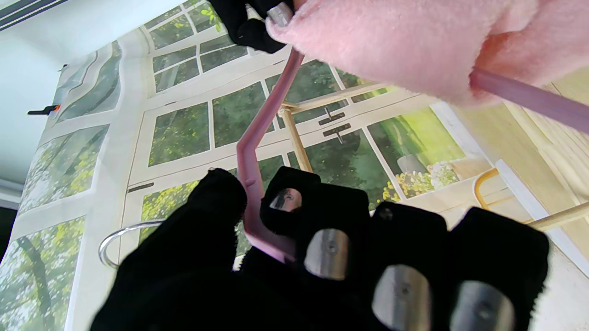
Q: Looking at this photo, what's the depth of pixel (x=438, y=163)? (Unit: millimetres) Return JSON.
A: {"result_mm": 581}
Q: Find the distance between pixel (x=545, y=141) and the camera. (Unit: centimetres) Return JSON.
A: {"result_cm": 35.8}
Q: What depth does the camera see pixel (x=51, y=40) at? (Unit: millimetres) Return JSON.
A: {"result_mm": 968}
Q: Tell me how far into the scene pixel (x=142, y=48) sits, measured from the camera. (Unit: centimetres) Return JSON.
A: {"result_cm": 100.3}
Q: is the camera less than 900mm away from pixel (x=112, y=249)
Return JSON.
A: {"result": true}
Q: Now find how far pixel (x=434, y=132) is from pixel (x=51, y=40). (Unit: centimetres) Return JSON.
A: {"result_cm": 142.0}
